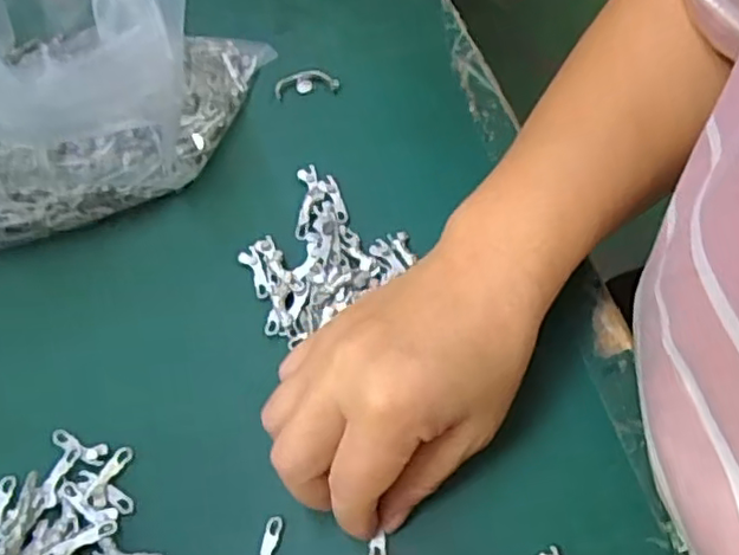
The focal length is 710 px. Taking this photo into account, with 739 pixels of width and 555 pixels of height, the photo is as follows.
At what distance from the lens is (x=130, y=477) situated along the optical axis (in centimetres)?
31.9

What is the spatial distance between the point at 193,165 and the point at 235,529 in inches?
7.32

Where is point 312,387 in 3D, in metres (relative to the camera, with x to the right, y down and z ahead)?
(-0.020, 0.041, 0.264)

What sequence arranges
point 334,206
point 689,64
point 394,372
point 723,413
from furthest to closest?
point 334,206 > point 689,64 > point 394,372 > point 723,413

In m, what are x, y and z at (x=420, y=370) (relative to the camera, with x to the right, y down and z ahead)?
(0.018, 0.033, 0.247)

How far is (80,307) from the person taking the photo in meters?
0.361

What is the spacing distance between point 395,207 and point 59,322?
0.568ft

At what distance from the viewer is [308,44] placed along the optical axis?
1.393 feet

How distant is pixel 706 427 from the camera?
0.715 ft

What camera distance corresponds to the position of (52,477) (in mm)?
318

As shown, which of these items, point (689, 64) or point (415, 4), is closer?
point (689, 64)

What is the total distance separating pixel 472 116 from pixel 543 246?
0.145 m

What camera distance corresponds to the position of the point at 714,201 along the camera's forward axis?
21.5cm

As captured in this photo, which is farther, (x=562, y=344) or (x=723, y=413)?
(x=562, y=344)

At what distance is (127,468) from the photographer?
320mm

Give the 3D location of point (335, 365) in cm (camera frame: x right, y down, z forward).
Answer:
(-1.2, 3.2, 26.0)

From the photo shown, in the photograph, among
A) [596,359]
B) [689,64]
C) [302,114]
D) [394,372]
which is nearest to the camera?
[394,372]

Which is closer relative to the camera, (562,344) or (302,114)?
(562,344)

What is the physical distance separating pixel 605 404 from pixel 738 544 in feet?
0.356

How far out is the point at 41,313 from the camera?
364 mm

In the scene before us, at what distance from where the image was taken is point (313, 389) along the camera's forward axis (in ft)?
0.860

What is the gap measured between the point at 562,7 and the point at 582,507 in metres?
1.354

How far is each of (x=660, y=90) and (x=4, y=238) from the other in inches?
12.57
